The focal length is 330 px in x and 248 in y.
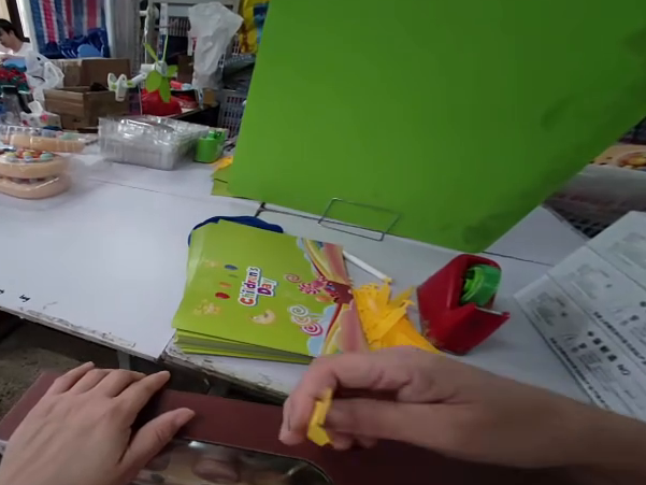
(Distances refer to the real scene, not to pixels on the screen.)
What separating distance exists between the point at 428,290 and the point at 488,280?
0.088m

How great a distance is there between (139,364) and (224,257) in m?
0.338

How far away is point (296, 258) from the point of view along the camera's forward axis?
684 millimetres

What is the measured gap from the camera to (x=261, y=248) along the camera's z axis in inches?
26.71

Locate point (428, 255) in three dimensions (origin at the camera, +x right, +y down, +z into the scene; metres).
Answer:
(0.197, 0.038, 0.843)

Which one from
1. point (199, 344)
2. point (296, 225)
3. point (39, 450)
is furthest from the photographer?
point (296, 225)

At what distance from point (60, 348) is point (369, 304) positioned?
1.022 metres

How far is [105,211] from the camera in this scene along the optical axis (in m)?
0.673

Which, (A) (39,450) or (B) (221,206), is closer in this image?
(A) (39,450)

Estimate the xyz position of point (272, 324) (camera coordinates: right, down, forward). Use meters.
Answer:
(-0.066, 0.158, 0.494)

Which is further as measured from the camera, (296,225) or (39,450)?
(296,225)

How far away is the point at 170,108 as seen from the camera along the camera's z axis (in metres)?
1.690

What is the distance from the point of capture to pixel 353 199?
2.872ft

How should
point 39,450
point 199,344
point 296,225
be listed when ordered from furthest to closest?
point 296,225, point 199,344, point 39,450

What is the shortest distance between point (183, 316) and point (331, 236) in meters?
0.452

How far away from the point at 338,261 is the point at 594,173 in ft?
3.775

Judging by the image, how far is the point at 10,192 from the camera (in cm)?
61.6

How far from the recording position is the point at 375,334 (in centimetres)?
55.9

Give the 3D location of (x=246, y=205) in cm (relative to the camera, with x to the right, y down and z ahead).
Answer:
(-18.5, -13.0, 87.3)

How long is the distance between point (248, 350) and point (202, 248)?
28.6cm

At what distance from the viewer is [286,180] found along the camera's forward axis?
84.9 cm

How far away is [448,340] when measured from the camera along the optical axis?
57.8 centimetres
